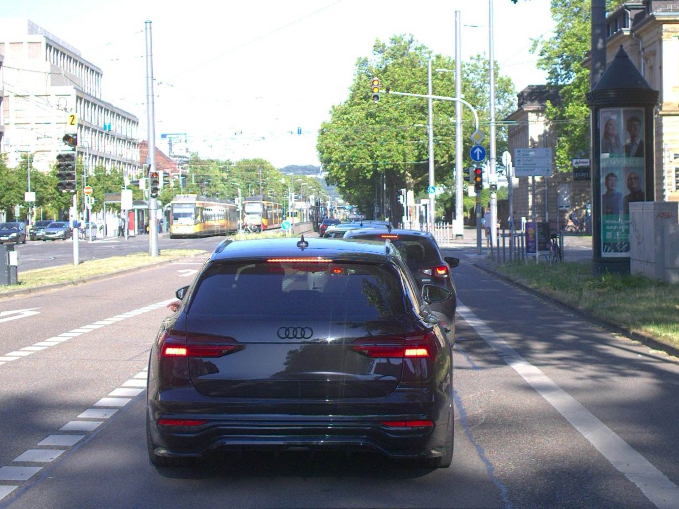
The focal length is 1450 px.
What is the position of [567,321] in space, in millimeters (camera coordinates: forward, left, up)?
(23240, -3644, -1072)

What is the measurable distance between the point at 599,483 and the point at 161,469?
263cm

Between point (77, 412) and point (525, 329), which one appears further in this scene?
point (525, 329)

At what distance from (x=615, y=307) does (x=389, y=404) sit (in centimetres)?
1591

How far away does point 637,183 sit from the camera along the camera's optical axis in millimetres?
33030

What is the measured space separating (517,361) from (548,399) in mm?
3752

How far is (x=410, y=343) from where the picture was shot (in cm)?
816

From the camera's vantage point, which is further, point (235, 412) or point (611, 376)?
point (611, 376)

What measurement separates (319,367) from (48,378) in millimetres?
6507

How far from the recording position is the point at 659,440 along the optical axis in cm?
1039

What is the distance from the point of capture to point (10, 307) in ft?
81.3

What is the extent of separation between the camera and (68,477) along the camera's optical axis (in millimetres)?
8838

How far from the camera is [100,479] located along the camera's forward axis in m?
8.84

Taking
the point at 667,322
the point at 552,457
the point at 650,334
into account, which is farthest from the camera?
the point at 667,322

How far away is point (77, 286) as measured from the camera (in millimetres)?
31653

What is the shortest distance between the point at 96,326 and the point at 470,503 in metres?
13.3

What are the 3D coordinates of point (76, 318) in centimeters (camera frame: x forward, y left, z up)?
(2250, 406, -98)

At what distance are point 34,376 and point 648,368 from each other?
6.50m

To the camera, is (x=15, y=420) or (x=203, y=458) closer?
(x=203, y=458)

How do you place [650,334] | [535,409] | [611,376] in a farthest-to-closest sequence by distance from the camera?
1. [650,334]
2. [611,376]
3. [535,409]

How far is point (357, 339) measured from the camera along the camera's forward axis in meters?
8.20

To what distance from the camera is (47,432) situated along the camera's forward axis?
10.7 m

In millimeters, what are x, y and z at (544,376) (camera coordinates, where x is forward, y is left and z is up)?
(14886, -2104, -1238)
